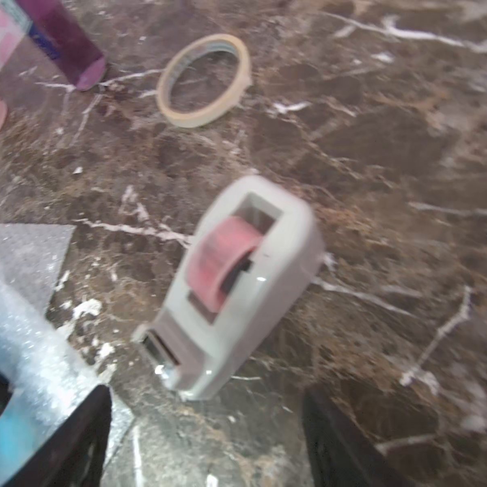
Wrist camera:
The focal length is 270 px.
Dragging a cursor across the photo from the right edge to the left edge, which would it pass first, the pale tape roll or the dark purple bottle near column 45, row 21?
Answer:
the pale tape roll
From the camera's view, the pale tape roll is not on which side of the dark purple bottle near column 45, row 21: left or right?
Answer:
left
